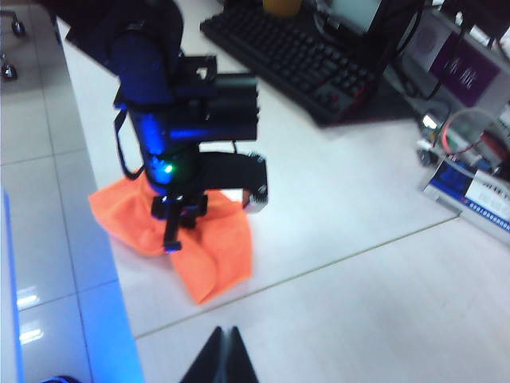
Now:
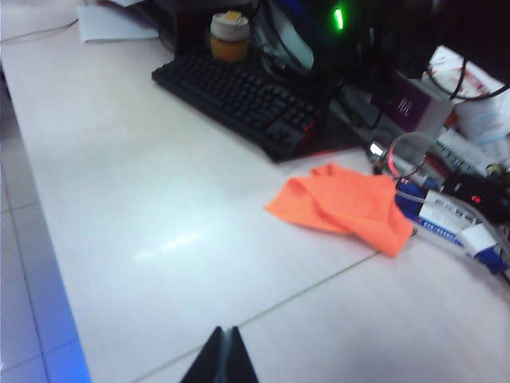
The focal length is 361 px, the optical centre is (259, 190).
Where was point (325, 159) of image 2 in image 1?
[373, 128]
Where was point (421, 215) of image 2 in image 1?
[467, 195]
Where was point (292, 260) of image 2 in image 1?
[330, 228]
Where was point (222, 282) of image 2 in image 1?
[258, 241]
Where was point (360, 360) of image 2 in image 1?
[391, 333]
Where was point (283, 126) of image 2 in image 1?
[332, 89]
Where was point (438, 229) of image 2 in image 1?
[485, 211]
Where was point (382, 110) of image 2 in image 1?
[442, 80]
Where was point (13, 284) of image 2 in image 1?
[53, 224]
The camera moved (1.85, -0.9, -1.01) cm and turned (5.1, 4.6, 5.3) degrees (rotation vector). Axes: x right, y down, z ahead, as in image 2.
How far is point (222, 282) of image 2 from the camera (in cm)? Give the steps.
Match in image 1: (258, 241)
Lens distortion: small
Without the rotation = (258, 241) rotated by (-5.1, -4.6, -5.3) degrees = (235, 276)
Parallax in x = 235 - 222 = 13 px
Pixels from centre = 235 - 259 = -24 px
Depth = (focal length * move right - pixels from centre * move ahead) / parallax = (361 * 1.85 - (-24) * (-1.01)) / 13 = (667.85 - 24.24) / 13 = 643.61 / 13 = 49.5 cm
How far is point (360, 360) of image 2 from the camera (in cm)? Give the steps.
Match in image 1: (391, 333)
Lens distortion: small
Without the rotation = (391, 333) rotated by (-5.1, -4.6, -5.3) degrees = (378, 355)
Parallax in x = 378 - 360 = 18 px
Pixels from centre = 378 - 259 = 119 px
Depth = (focal length * move right - pixels from centre * move ahead) / parallax = (361 * 1.85 - 119 * (-1.01)) / 18 = (667.85 - (-120.19)) / 18 = 788.04 / 18 = 43.8 cm
